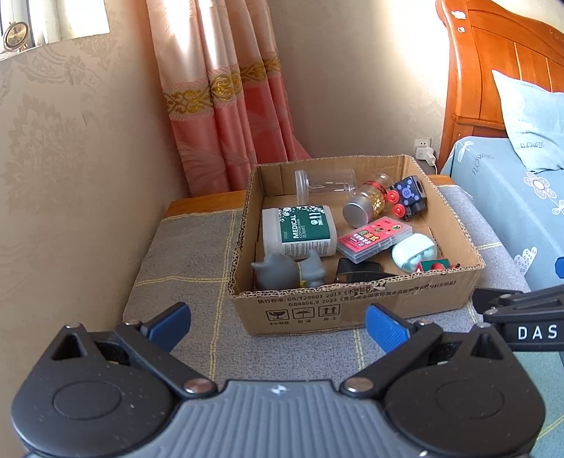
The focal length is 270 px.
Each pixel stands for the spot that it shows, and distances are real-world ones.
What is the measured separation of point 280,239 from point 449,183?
374 millimetres

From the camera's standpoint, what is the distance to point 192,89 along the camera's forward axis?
438 mm

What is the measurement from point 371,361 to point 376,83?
1.04 meters

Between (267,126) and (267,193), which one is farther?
(267,126)

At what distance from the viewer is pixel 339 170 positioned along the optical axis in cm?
41.4

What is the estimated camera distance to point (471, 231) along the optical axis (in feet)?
1.16

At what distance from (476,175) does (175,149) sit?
0.94 metres

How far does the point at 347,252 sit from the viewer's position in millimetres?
300

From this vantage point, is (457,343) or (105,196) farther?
(105,196)

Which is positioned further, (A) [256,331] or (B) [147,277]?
(B) [147,277]

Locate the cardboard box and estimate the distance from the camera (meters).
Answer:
(355, 310), 0.244 meters

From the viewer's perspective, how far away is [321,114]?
103.3 cm

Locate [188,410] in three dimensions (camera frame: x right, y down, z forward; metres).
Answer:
(-0.021, 0.040, 0.048)

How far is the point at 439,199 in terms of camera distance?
0.31 metres

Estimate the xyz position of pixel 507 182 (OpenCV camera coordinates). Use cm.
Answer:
(69.3, -15.3, 62.2)

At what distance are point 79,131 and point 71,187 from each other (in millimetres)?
75

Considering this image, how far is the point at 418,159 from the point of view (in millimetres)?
1126

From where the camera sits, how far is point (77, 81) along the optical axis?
0.24 meters
